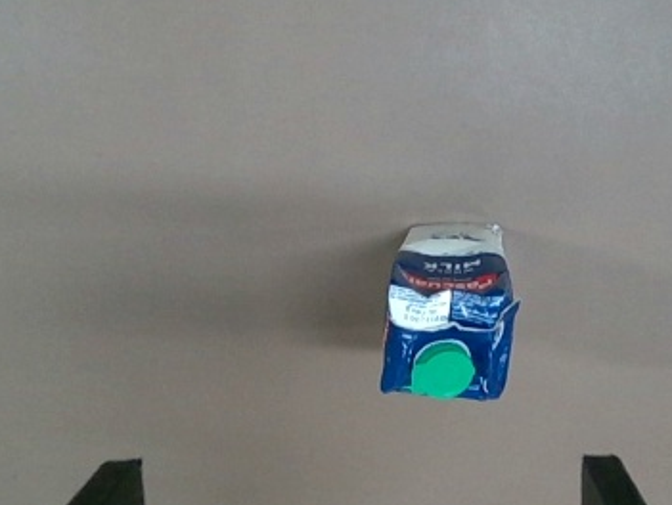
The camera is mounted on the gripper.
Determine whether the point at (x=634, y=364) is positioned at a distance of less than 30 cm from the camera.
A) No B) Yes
A)
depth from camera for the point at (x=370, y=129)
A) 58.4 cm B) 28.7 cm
A)
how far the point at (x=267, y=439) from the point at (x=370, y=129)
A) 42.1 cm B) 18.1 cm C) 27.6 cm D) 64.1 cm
C)
